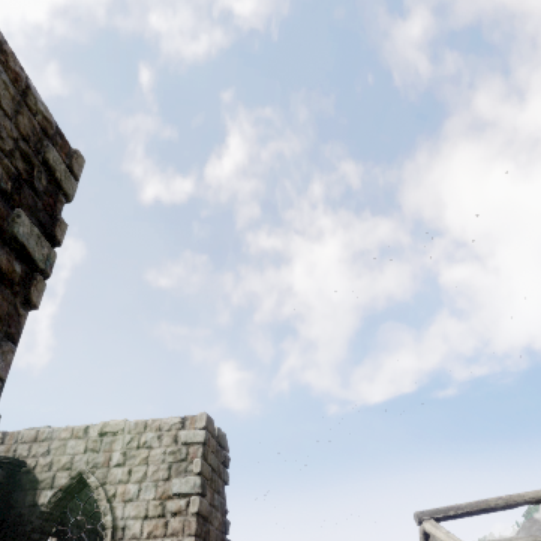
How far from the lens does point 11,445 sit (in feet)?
39.3

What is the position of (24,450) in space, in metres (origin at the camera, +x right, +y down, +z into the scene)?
(-6.32, 4.68, 11.82)

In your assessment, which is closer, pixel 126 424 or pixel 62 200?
pixel 62 200

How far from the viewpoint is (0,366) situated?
438 centimetres

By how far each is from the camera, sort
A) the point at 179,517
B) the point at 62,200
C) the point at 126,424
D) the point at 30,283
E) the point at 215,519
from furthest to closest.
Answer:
the point at 126,424 > the point at 215,519 > the point at 179,517 > the point at 62,200 > the point at 30,283

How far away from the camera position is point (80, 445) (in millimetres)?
11579

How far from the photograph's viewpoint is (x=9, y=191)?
5.03 m

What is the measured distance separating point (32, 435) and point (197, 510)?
5.18m

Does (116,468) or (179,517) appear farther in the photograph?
(116,468)

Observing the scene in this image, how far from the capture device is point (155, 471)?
10.7 metres

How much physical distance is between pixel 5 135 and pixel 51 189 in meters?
0.79

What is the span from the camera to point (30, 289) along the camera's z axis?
498 centimetres

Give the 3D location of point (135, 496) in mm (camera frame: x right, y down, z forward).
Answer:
(-3120, 5262, 10406)

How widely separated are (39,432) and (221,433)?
4.73 meters

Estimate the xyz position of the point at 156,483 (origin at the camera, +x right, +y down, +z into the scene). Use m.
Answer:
(-2.65, 4.99, 10.52)

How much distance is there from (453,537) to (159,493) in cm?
843

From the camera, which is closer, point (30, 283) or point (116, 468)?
point (30, 283)

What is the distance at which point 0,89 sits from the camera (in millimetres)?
5210

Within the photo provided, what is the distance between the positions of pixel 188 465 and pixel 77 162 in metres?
7.30

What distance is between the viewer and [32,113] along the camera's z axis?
5.68 metres

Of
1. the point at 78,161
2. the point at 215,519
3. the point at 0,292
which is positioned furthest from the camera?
the point at 215,519

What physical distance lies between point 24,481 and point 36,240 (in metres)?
8.94

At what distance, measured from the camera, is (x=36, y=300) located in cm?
501
